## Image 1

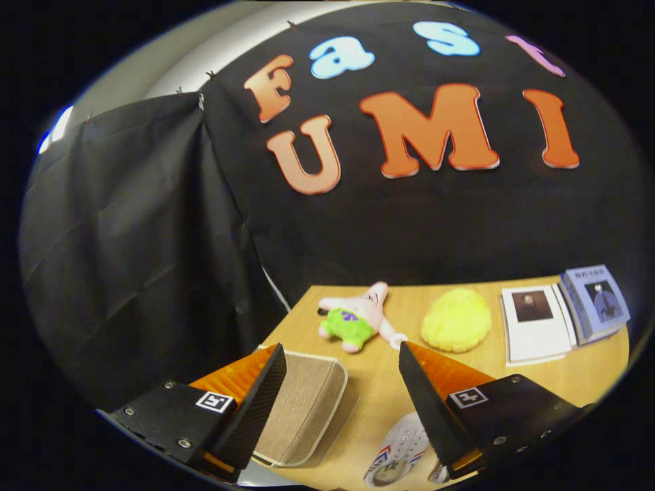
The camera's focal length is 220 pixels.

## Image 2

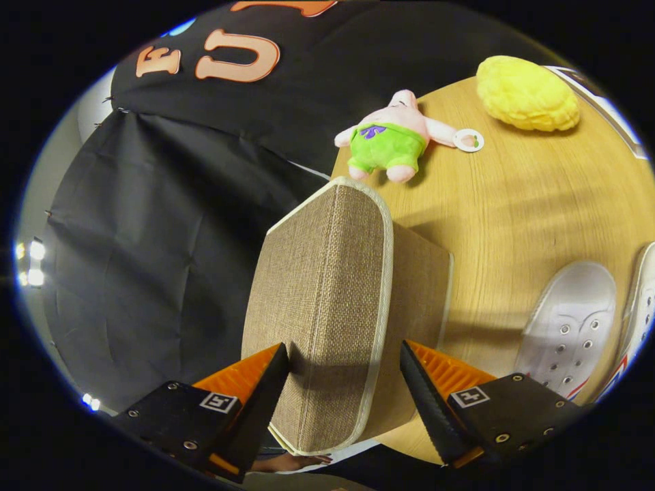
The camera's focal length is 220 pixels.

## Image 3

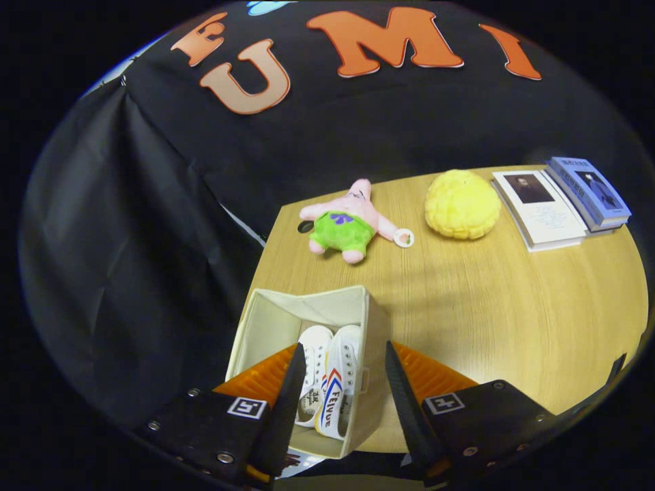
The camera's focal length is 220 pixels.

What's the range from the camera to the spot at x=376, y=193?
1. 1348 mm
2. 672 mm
2
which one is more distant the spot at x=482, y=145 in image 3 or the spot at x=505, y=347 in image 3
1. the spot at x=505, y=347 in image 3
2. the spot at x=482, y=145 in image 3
2
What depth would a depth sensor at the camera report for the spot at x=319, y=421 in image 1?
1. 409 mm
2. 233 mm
2
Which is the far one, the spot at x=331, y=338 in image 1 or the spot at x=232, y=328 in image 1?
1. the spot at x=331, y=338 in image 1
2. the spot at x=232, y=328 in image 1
2
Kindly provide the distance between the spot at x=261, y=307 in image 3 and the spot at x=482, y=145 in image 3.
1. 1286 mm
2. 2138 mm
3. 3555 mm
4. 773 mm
4
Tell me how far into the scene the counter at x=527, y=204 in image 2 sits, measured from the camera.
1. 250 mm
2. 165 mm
2
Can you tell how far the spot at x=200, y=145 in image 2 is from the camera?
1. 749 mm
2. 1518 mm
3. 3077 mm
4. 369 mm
1
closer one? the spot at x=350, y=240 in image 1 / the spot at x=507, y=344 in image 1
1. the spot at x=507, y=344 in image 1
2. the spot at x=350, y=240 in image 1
1
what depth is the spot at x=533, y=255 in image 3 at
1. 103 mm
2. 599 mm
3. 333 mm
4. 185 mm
3
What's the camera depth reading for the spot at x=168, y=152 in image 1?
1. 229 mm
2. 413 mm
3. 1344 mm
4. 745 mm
4
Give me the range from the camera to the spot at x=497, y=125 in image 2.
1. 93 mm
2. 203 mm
2
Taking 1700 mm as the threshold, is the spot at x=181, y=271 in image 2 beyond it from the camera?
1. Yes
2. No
2
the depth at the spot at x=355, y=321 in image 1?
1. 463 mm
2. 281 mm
1
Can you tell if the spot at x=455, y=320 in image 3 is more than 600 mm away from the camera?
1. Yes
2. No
2
